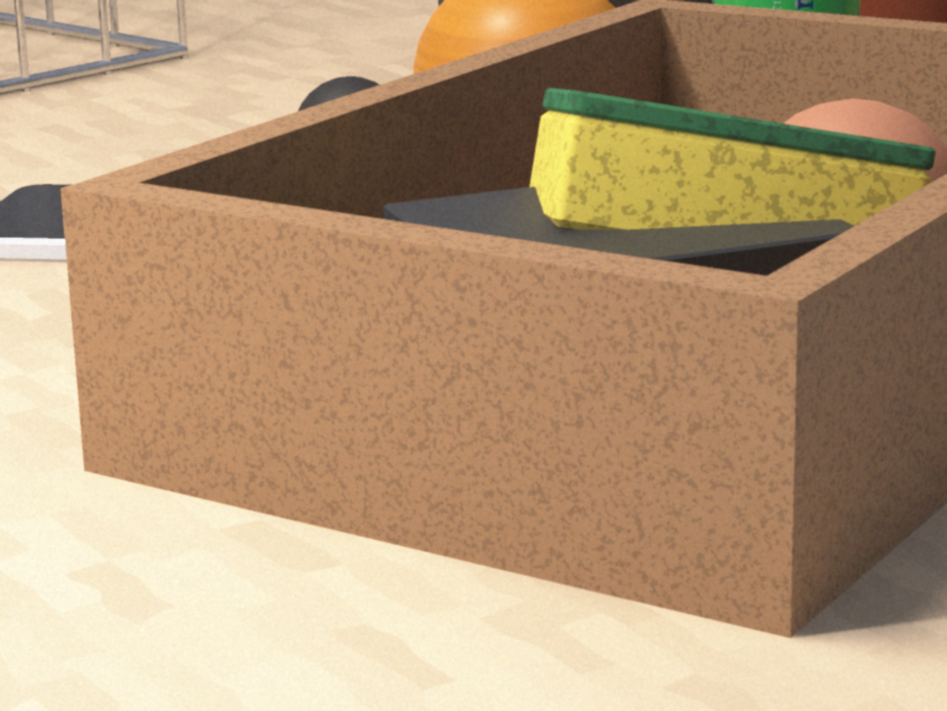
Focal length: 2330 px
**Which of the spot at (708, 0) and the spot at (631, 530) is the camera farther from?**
the spot at (708, 0)

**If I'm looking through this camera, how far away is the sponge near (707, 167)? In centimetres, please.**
About 58.3 cm from the camera.

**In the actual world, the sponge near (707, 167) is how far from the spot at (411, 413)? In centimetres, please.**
Estimated: 10.6 cm.

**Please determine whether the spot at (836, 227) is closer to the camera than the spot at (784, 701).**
no

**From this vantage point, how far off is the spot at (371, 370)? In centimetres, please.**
It's 53.8 cm away.

